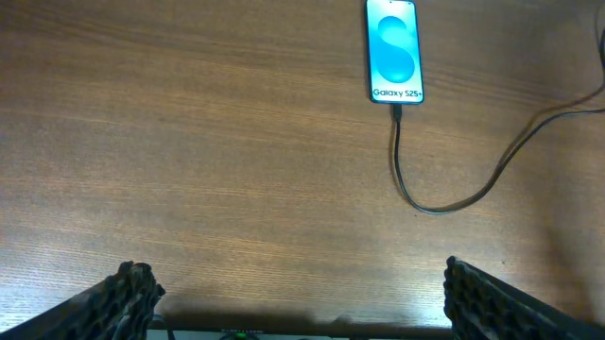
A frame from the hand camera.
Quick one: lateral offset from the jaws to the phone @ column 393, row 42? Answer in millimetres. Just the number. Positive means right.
127

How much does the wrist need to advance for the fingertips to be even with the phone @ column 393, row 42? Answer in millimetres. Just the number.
395

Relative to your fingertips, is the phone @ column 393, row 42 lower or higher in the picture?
higher

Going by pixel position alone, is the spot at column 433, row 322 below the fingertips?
yes

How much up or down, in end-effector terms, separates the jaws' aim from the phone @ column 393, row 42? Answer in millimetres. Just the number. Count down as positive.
-46

